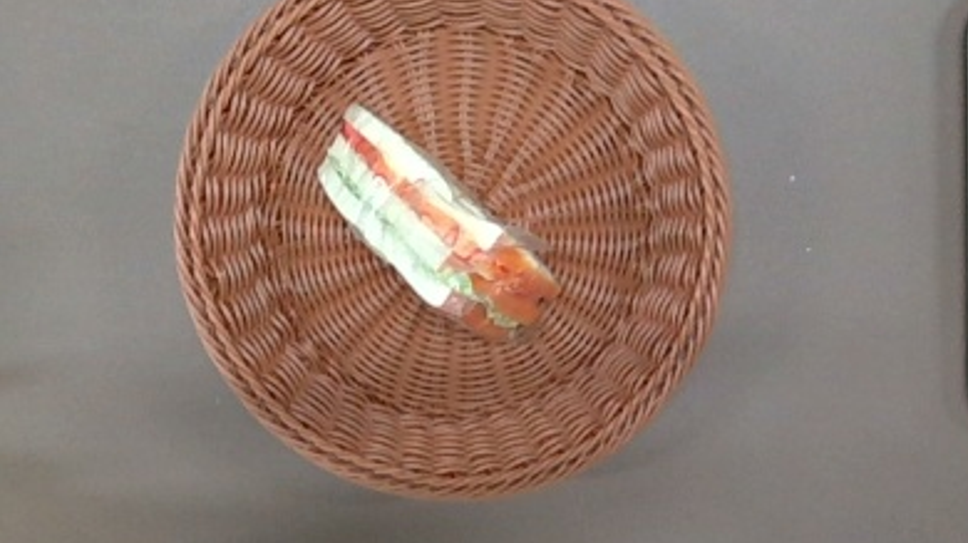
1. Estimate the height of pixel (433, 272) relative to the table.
12.2 centimetres
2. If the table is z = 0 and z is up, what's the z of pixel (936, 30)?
0.0 centimetres
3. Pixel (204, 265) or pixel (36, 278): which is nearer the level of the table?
pixel (36, 278)
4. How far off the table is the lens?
56.9 centimetres
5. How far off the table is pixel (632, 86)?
3.3 centimetres
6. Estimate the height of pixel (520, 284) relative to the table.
10.6 centimetres
